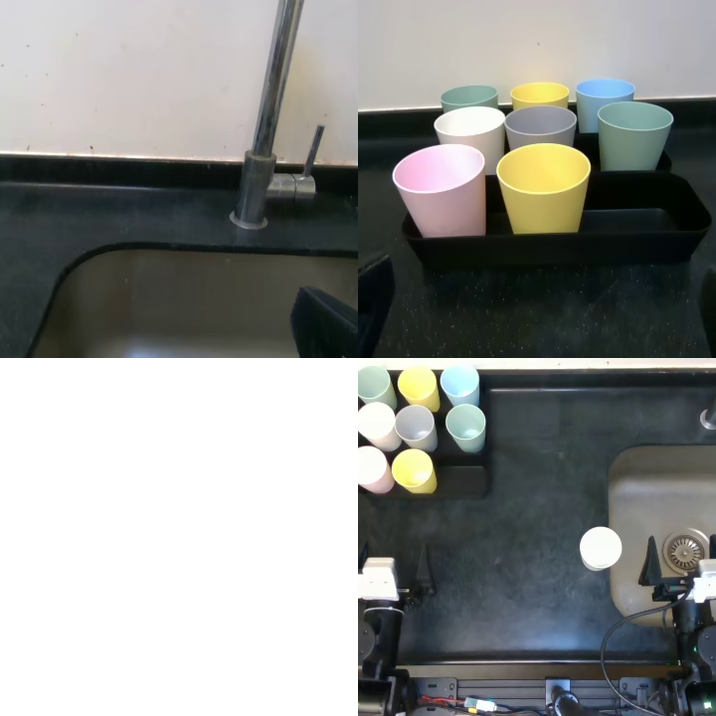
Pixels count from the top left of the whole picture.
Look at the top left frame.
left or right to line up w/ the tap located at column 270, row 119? I'd say right.
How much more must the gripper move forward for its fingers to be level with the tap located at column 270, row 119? Approx. 28.9 cm.
